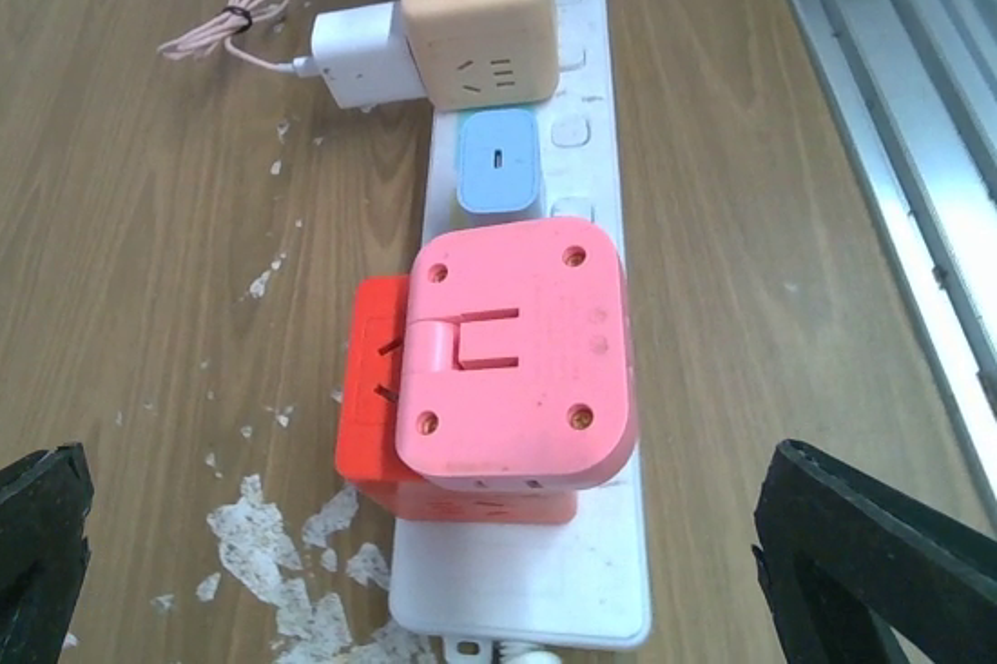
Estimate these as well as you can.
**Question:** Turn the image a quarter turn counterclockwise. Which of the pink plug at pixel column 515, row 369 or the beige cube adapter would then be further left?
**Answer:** the beige cube adapter

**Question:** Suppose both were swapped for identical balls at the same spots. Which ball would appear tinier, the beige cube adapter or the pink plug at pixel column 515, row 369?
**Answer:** the beige cube adapter

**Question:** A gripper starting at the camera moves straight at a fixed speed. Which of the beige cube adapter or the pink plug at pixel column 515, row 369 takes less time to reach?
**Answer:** the pink plug

